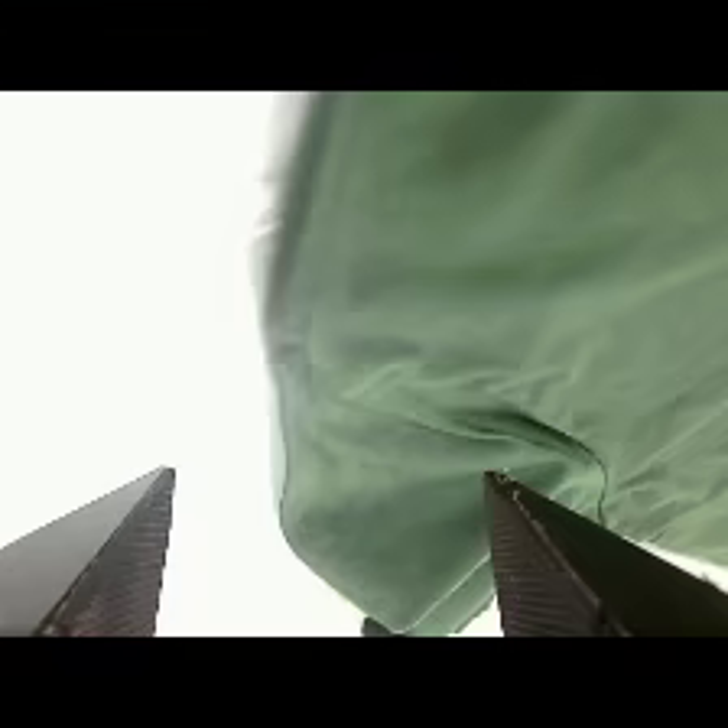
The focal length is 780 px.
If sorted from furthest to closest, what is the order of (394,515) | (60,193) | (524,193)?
(394,515)
(524,193)
(60,193)

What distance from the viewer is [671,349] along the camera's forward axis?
1.010 feet

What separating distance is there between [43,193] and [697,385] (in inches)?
10.78

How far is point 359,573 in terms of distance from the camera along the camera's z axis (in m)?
0.332

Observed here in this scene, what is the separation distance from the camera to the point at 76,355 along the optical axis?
0.199 m

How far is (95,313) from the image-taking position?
0.193 meters

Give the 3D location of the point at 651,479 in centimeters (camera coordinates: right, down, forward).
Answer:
(15.1, 5.0, 37.6)

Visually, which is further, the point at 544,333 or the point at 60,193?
the point at 544,333

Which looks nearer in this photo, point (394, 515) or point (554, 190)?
point (554, 190)

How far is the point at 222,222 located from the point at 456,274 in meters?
0.076

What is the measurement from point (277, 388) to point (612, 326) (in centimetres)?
12.7

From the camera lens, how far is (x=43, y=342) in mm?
193

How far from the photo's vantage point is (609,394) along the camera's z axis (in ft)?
1.021

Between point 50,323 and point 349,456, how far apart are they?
4.56 inches

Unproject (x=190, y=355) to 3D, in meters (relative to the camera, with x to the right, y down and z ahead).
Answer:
(-0.041, -0.006, 0.214)

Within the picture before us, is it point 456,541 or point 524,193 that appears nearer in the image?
point 524,193

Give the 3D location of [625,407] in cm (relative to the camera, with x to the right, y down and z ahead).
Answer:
(11.8, 1.3, 32.2)

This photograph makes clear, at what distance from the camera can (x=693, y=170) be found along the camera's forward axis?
243mm

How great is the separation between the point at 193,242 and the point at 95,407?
2.25 inches

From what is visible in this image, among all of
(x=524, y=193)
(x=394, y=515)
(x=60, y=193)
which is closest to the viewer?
(x=60, y=193)

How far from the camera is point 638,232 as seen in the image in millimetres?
253

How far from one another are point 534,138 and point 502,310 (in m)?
0.057

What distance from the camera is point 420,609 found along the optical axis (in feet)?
1.141
